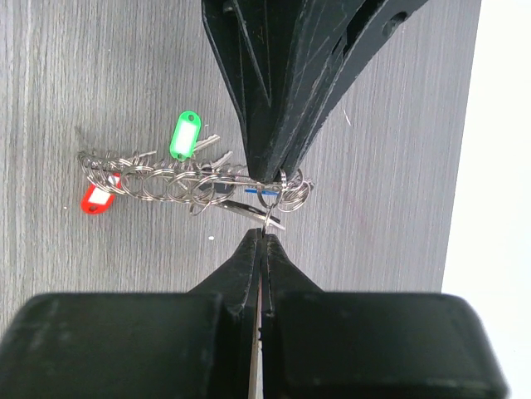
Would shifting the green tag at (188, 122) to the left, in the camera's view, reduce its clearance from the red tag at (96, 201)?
yes
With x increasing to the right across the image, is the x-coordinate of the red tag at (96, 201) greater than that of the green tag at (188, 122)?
no
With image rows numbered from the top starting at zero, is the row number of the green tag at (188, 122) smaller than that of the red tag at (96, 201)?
yes
